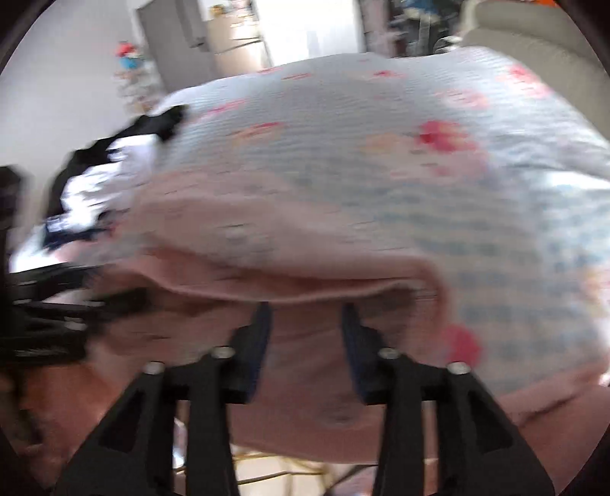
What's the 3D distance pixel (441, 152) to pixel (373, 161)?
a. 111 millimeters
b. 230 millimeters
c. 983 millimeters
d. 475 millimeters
a.
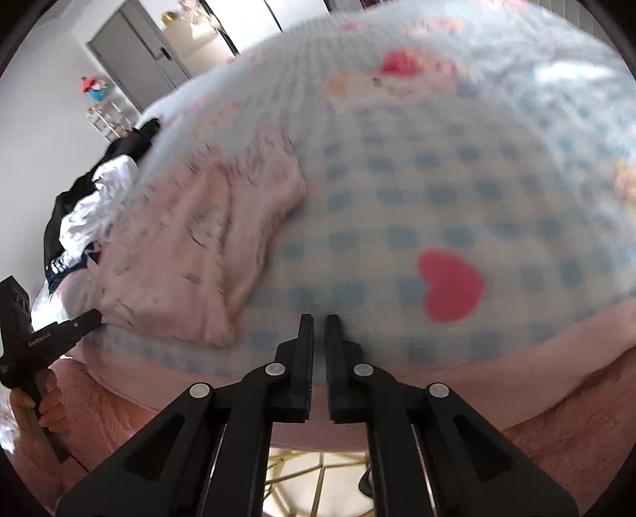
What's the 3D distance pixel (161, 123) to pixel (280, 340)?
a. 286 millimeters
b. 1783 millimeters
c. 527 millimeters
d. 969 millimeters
d.
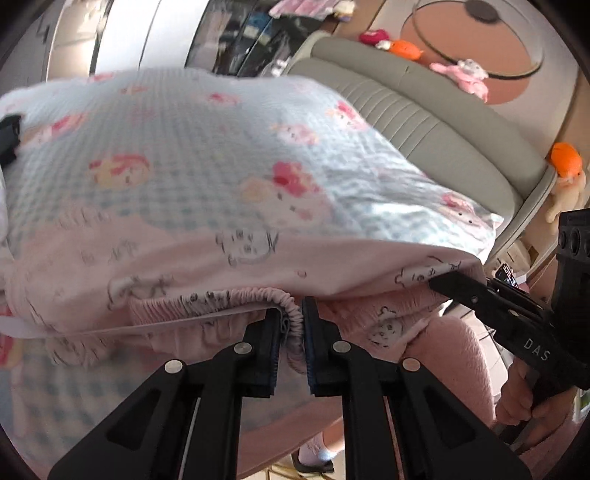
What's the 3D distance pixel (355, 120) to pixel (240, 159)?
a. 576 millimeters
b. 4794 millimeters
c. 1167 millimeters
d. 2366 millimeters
a.
